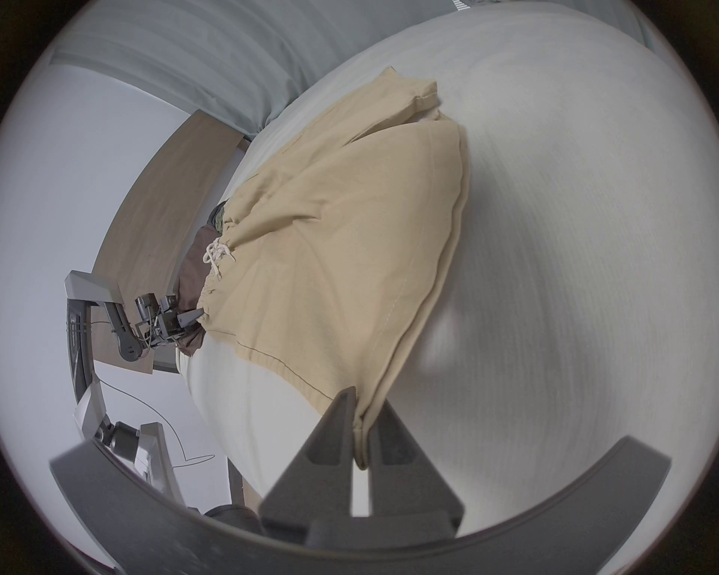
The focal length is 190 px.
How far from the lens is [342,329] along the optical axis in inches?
4.83

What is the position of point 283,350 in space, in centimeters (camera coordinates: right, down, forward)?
(-6.3, 5.2, 15.2)

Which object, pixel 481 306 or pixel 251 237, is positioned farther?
pixel 251 237

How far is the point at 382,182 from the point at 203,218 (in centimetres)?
113.1

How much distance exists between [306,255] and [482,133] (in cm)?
17.2

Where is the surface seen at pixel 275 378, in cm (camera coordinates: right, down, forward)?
(-7.5, 8.1, 15.8)

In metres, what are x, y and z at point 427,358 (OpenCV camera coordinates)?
(0.034, 0.035, 0.091)

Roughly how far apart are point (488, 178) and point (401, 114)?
105 millimetres

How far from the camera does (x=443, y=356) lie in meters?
0.086

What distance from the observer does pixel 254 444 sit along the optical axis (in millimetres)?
155

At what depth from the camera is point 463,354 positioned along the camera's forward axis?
0.266 feet

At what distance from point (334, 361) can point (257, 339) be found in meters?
0.108

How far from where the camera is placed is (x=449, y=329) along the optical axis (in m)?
0.089

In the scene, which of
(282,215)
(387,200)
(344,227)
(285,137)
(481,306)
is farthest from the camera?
(285,137)

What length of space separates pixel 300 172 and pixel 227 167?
3.952 feet

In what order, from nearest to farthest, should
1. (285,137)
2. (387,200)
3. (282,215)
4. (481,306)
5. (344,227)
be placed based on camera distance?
(481,306) < (387,200) < (344,227) < (282,215) < (285,137)

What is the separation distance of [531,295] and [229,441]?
0.348 meters

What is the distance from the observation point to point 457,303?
0.090m

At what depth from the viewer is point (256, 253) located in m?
0.242

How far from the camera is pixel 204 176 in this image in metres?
0.817

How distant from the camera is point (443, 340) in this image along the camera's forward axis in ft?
0.291

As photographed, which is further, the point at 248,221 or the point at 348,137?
the point at 248,221

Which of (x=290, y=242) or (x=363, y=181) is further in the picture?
(x=290, y=242)
